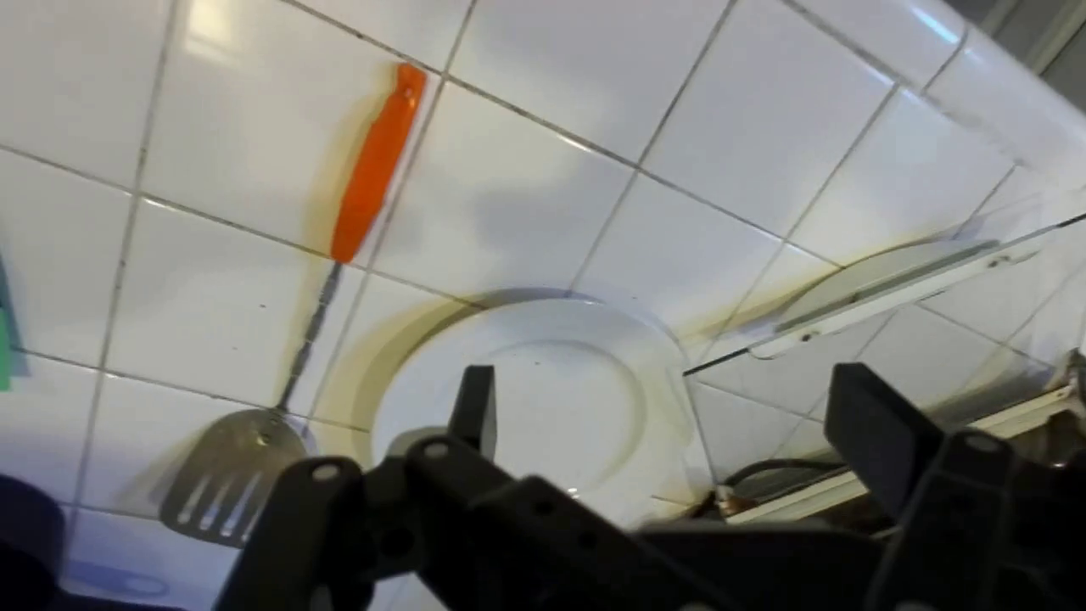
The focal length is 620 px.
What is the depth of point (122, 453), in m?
0.373
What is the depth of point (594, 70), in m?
0.306
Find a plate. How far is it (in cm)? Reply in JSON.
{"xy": [594, 401], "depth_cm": 40.7}
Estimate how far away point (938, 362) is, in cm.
46.3
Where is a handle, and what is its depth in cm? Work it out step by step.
Location: (383, 147)
Opposite edges: (339, 261), (412, 66)
Span in pixels = sqrt((412 - 339)^2 + (261 - 66)^2) = 208 px
Actual span: about 10.4 cm
Depth = focal length * actual span / span in pixels = 620 * 10.4 / 208 = 31.0 cm
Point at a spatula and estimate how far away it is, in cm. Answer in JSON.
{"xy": [250, 444], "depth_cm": 38.4}
